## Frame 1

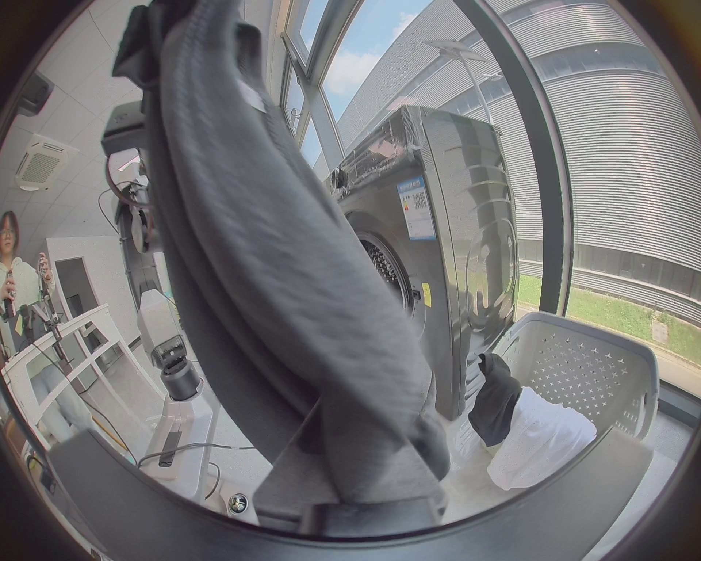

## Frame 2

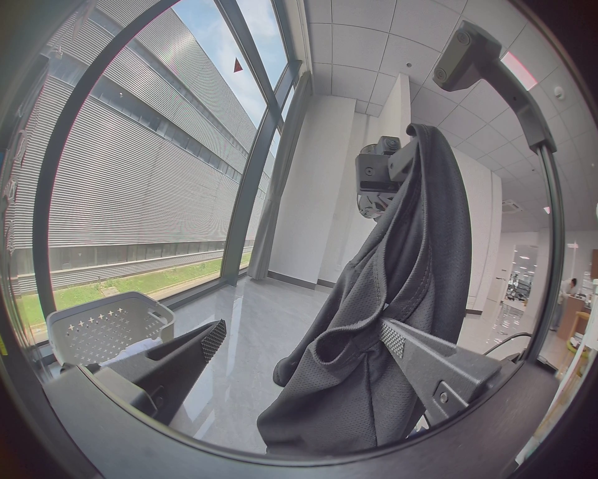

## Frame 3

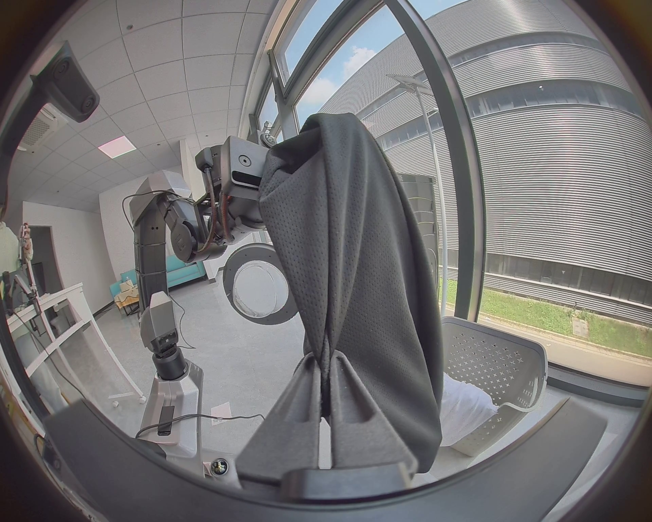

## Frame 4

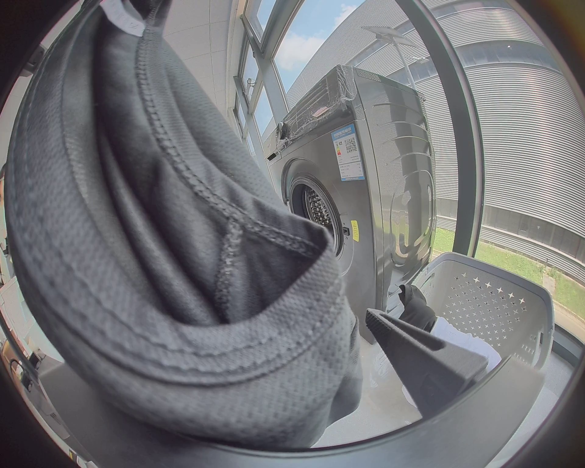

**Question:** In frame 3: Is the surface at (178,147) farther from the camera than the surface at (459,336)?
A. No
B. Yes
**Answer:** B

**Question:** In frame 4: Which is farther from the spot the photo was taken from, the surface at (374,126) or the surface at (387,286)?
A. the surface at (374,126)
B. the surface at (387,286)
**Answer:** B

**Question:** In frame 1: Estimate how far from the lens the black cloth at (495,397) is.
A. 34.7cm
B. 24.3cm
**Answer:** B

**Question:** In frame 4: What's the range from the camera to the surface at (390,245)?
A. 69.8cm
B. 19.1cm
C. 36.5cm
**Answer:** C

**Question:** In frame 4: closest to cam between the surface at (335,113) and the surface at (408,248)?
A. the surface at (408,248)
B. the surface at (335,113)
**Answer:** B

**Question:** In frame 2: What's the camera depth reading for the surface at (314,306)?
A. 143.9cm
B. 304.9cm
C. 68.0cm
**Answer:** A

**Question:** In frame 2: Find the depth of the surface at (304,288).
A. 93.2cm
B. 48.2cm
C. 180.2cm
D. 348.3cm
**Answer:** C

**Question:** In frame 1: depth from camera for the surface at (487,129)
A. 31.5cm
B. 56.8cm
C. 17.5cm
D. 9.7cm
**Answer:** A

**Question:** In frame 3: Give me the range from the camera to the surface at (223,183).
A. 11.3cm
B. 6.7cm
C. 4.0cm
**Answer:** A

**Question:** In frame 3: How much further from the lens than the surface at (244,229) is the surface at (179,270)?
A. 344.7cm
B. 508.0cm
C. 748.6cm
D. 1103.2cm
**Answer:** A

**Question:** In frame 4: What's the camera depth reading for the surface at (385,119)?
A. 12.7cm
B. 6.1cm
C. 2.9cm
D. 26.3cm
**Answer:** D

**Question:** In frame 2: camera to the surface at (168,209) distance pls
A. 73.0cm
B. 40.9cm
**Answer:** A

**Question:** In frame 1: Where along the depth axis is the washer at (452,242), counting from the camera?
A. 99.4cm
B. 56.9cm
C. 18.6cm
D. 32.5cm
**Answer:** D

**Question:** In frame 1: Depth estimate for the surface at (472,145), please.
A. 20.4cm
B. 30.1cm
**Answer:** B

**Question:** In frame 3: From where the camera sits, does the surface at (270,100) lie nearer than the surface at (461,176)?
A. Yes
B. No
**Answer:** B

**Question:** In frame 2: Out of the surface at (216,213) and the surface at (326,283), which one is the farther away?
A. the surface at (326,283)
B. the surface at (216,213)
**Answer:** A

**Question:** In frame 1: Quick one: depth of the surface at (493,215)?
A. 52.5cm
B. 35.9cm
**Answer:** B

